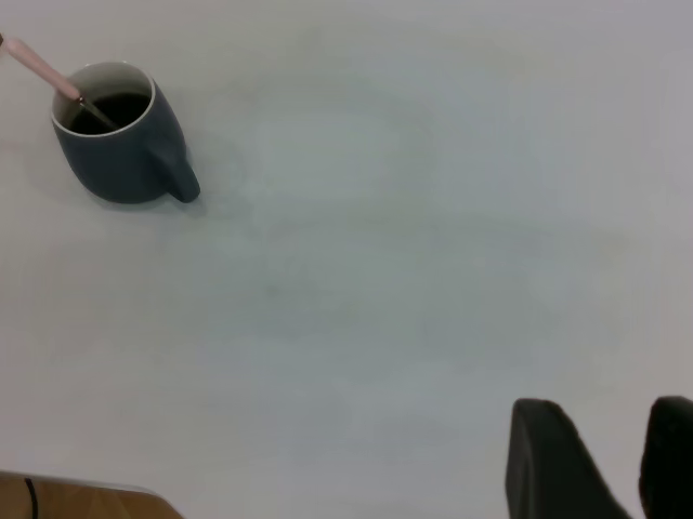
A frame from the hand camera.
Input: Estimate how far from the lens point 57,360 is. Give it in inches. Answer in JSON.
Output: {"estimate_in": 19.7}
Input: What depth would a depth sensor at the camera report for point 461,495, in inches? Answer in JSON.
Output: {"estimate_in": 17.9}
Input: Please give distance of point 663,306 from point 57,360. Give it in inches. Answer in JSON.
Output: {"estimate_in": 18.5}
Input: How far away does point 443,214 sit from the point where this was shot, in inches? Answer in JSON.
Output: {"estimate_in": 22.1}
Input: Point 618,474 is how far from the camera, in inches? Answer in JSON.
Output: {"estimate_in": 18.2}
Input: Range to point 688,289, in inches? Answer in JSON.
Output: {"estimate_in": 20.9}
Input: Checking: how far is point 663,306 from my camera right now, in inches? Answer in JSON.
Output: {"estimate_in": 20.6}
Input: Give me the depth of point 636,422. Give it in inches. Answer in JSON.
Output: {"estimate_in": 18.9}
